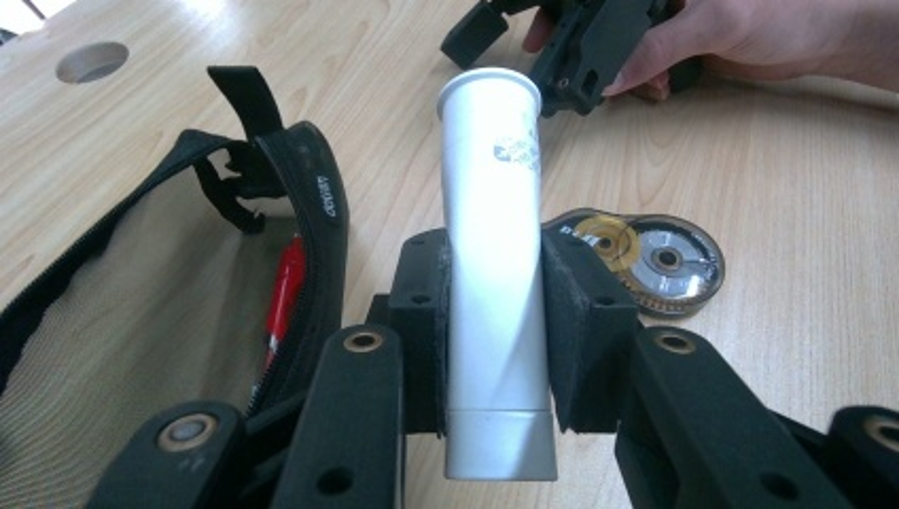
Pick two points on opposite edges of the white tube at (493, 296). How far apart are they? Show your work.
Real size ≈ 8.7 cm
Endpoints: (483, 68), (502, 477)
Size in the image = √((502 - 483)² + (477 - 68)²) = 409 px
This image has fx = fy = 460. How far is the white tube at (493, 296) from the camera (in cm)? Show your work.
Depth = focal length · real size / size in the image = 460 · 8.7 / 409 = 9.8 cm
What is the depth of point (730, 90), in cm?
28.4
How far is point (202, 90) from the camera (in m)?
0.307
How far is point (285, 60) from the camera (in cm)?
32.1
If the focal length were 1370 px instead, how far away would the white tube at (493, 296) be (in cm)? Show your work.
Depth = focal length · real size / size in the image = 1370 · 8.7 / 409 = 29.1 cm
